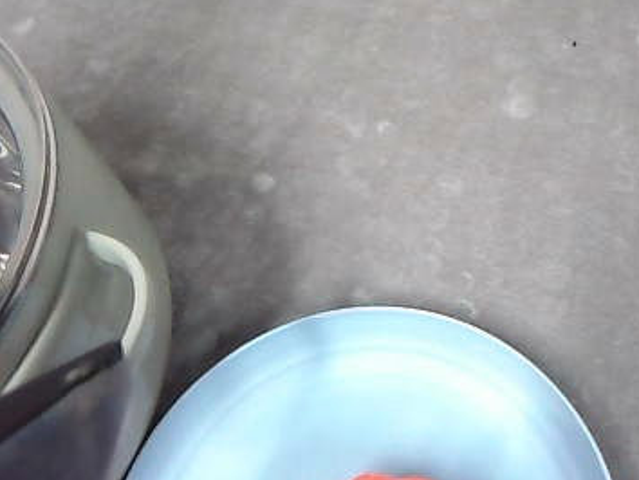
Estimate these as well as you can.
- In the end effector's frame, what is the left/right and up/down move toward the blue plate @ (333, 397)? I need it in cm. Use a full sentence.
- The sideways and vertical offset from the gripper's axis to the blue plate is 3.7cm left and 14.0cm down.
